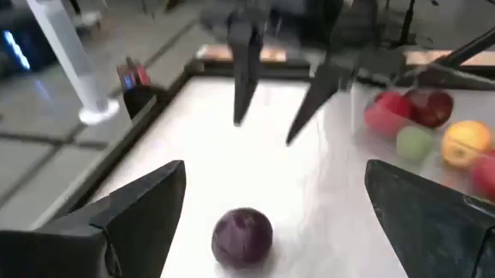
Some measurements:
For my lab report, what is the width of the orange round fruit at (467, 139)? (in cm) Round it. 5 cm wide.
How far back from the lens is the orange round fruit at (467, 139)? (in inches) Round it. The orange round fruit at (467, 139) sits about 13 in away.
